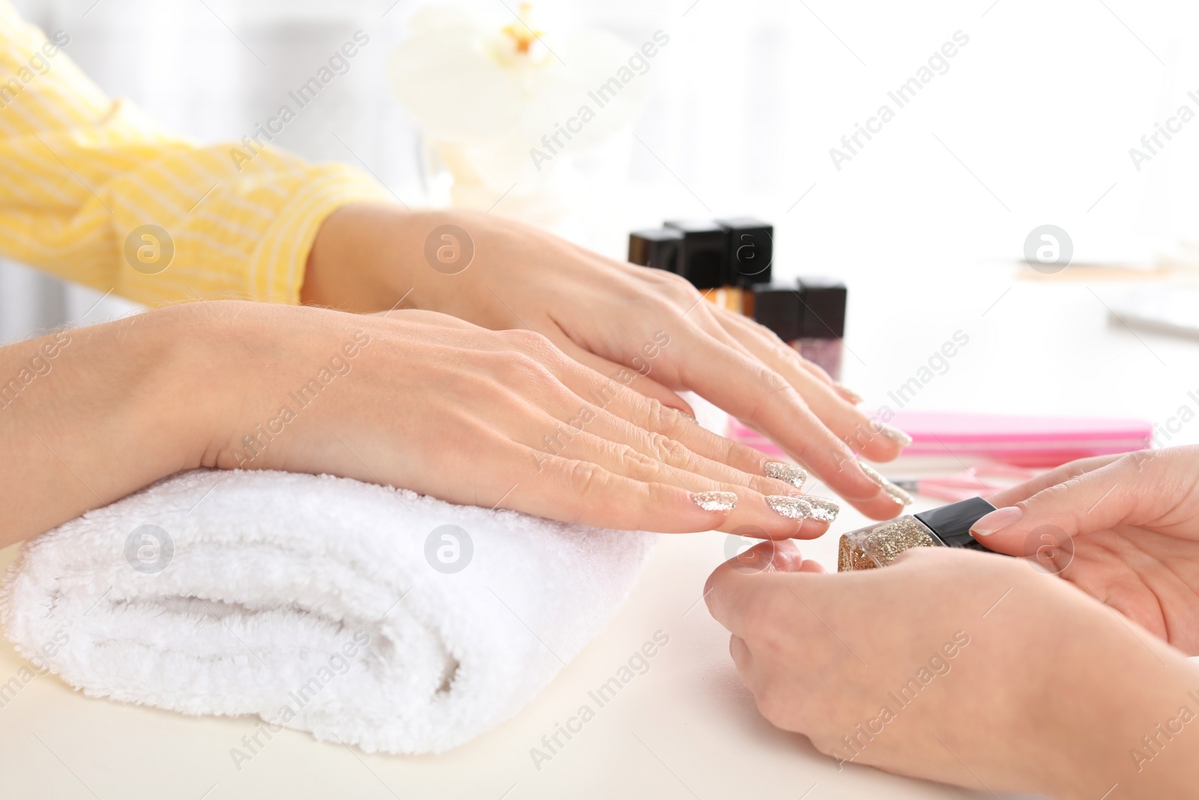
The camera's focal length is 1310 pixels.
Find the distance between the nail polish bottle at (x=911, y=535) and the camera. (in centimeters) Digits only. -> 33.3
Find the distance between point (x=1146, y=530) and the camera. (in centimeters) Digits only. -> 36.5
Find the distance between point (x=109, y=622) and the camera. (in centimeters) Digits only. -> 31.6
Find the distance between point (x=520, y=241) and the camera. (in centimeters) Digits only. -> 45.9
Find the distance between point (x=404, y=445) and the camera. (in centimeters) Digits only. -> 33.8
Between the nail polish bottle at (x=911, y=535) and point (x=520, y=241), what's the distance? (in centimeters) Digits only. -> 18.8
